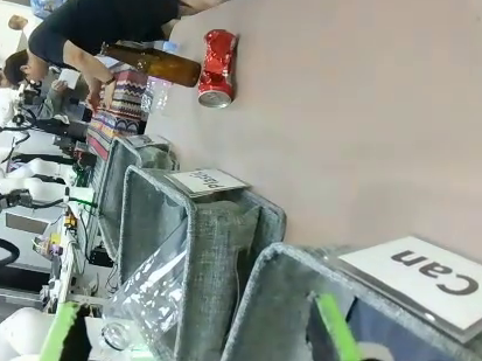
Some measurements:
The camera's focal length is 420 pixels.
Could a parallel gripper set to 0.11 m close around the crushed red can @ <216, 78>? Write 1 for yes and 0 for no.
1
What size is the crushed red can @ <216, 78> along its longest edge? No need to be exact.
13 cm
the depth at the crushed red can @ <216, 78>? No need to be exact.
63 cm
